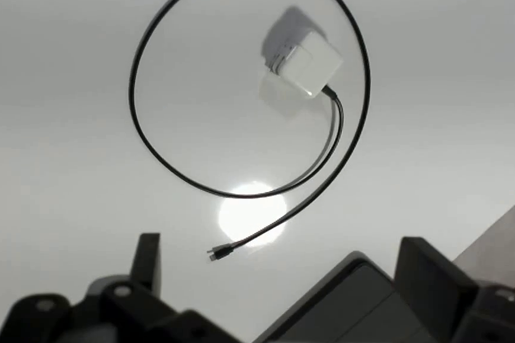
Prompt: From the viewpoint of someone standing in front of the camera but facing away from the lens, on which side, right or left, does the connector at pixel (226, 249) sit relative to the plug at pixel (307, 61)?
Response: left

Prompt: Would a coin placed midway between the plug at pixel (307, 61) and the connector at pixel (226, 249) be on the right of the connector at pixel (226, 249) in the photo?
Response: yes

